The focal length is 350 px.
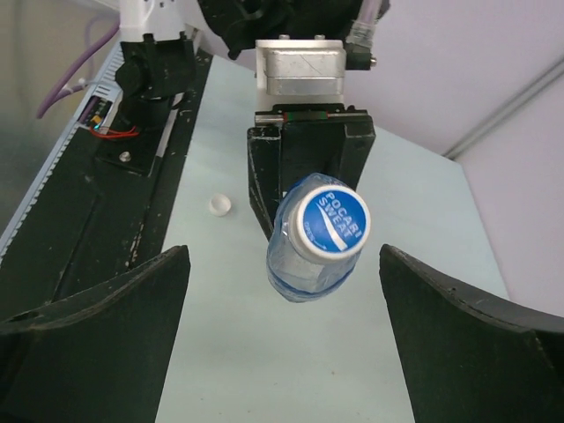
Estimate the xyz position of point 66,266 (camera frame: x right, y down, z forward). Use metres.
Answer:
(-0.238, 0.058, 0.370)

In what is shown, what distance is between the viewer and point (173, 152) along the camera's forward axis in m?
0.53

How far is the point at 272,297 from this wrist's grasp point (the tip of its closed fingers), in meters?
0.34

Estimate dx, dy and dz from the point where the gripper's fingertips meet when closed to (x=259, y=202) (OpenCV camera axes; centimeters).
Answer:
(-2.1, -2.6, 14.2)

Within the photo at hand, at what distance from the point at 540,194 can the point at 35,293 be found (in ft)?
2.93

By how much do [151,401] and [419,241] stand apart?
657 millimetres

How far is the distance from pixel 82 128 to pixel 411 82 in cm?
69.8

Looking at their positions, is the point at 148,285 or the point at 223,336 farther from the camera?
the point at 223,336

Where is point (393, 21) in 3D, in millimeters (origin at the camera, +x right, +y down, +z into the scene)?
(220, -393, 700)

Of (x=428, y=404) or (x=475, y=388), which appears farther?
(x=428, y=404)

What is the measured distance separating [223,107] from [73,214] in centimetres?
33.1

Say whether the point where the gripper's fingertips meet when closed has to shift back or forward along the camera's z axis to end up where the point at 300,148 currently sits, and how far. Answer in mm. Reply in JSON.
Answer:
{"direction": "forward", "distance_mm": 109}

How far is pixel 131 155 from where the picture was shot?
0.48 metres

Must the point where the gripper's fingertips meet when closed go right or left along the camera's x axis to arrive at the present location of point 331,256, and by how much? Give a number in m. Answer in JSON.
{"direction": "right", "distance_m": 0.018}

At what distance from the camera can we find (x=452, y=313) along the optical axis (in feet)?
0.27

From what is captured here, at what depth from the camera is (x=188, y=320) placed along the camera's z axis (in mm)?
405

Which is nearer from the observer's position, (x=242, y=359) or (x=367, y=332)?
(x=242, y=359)

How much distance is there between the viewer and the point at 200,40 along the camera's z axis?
2.341 feet

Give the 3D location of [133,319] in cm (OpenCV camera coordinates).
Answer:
(-4.2, 2.9, 9.4)

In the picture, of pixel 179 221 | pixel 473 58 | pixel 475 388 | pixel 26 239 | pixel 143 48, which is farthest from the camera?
pixel 473 58

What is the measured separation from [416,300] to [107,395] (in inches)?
3.48

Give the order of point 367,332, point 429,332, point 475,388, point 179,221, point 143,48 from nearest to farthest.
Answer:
1. point 475,388
2. point 429,332
3. point 143,48
4. point 179,221
5. point 367,332

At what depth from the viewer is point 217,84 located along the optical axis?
65.8cm

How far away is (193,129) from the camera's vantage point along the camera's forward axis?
569 millimetres

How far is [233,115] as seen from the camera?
0.63 m

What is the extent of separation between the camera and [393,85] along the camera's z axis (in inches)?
32.22

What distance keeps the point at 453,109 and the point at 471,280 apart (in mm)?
436
